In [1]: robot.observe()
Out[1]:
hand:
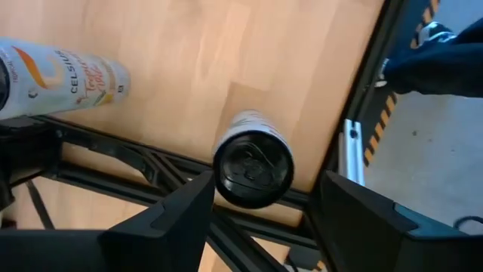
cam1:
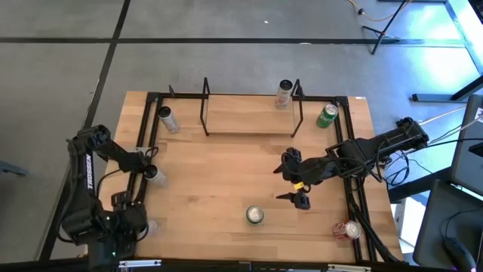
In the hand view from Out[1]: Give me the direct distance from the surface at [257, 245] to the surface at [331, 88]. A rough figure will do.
Around 21 centimetres, point to point.
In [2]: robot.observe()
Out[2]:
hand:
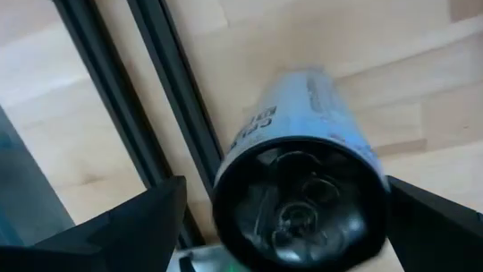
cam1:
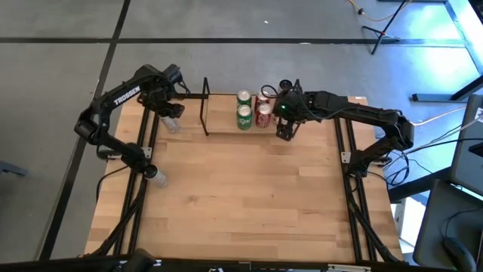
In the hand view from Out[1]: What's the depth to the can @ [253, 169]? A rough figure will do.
Depth: 15 centimetres.
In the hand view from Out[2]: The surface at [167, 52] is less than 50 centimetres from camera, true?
Yes
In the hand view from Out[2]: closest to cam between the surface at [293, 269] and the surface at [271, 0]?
The surface at [293, 269] is closer.
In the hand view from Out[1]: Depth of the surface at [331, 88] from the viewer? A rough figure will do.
It's about 30 centimetres away.
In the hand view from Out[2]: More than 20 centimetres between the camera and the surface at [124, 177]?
Yes
